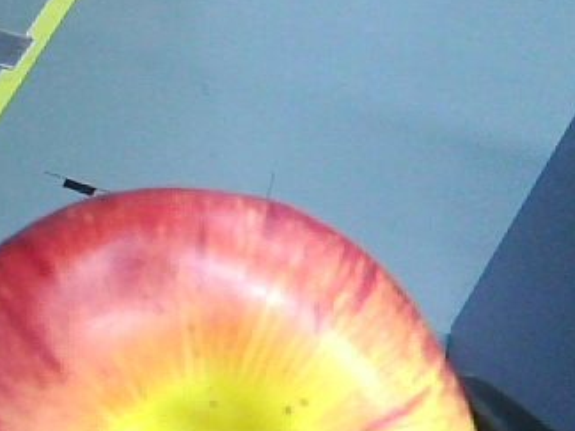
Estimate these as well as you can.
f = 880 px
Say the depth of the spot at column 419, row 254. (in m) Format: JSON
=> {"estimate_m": 1.695}
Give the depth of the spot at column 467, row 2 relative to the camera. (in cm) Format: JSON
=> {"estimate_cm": 224.6}
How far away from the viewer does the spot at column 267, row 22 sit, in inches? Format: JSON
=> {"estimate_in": 82.2}
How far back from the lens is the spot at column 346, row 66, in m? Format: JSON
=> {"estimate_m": 2.024}
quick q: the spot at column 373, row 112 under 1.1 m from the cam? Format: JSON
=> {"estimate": false}
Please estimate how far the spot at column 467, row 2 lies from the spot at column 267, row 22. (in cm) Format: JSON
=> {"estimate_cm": 51.8}
